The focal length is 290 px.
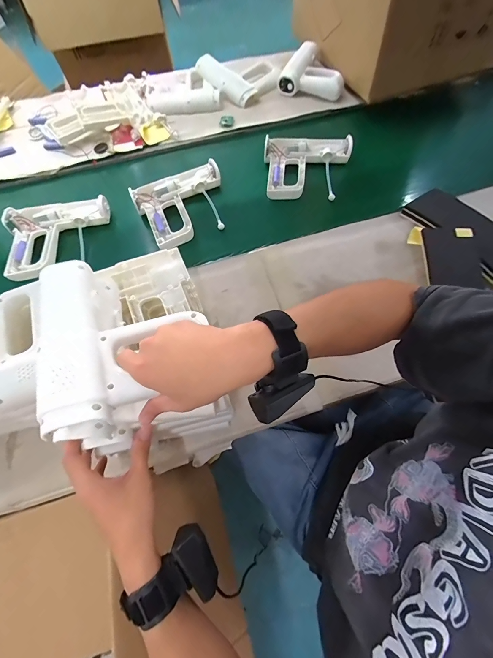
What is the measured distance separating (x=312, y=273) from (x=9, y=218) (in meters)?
0.671

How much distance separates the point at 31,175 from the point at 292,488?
977mm

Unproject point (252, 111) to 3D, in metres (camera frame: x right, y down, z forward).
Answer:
(0.017, -0.619, 0.820)

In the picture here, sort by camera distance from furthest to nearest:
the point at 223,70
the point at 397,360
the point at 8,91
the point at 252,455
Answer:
the point at 8,91, the point at 223,70, the point at 252,455, the point at 397,360

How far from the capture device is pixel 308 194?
0.703 m

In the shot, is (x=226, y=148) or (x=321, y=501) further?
(x=226, y=148)

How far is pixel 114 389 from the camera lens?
0.935 feet

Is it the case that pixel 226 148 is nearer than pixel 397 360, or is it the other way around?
pixel 397 360

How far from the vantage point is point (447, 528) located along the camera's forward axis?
0.269m

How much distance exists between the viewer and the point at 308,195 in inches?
27.71

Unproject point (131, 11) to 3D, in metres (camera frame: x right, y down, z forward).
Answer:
(-0.435, -1.201, 1.089)

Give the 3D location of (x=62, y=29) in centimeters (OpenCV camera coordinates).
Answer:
(-71.7, -116.9, 112.2)

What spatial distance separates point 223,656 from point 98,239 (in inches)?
28.81

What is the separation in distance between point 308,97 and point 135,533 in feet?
3.379

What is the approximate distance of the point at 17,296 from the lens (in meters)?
0.446

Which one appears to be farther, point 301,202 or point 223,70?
point 223,70

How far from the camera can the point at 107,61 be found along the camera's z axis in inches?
48.42

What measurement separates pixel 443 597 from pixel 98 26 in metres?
1.814

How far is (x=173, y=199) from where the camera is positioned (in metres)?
0.661

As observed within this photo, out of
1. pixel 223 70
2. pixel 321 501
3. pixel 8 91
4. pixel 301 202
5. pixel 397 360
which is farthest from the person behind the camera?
pixel 8 91

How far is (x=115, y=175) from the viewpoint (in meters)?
0.748

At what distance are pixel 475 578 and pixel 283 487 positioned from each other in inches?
15.21

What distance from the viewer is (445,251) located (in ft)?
1.798
